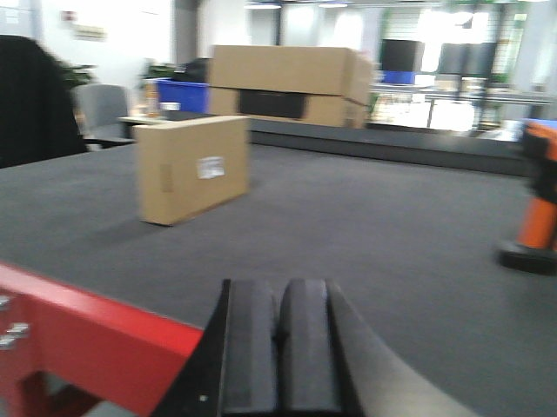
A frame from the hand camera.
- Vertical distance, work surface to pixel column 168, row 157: 10.4 cm.
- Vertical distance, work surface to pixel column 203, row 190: 3.5 cm.
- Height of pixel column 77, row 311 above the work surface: 1.6 cm.
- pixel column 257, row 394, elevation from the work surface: 18.3 cm.
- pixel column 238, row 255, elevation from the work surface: 0.0 cm.
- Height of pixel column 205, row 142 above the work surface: 11.1 cm.
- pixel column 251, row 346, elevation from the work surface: 18.4 cm.
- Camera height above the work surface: 24.1 cm.
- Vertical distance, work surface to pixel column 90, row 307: 1.9 cm.
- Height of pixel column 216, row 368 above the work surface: 18.3 cm.
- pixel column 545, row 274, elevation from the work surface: 0.0 cm.
